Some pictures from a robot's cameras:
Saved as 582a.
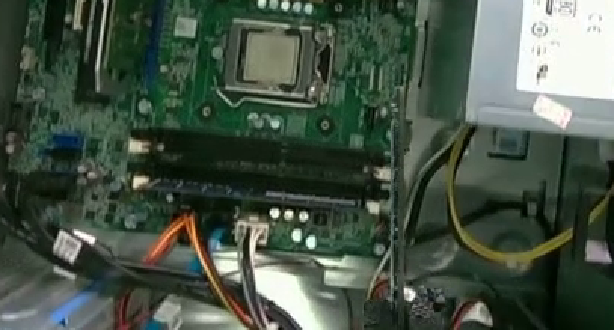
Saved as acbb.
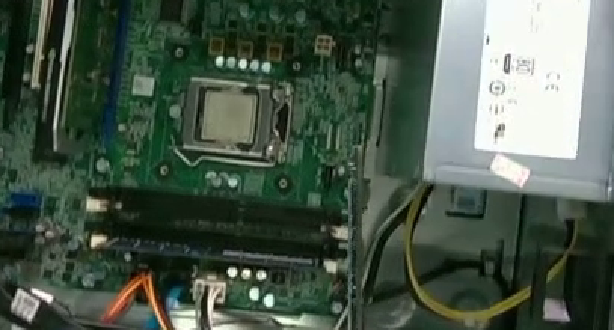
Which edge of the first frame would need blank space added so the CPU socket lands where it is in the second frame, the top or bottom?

top

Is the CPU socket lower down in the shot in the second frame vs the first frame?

yes

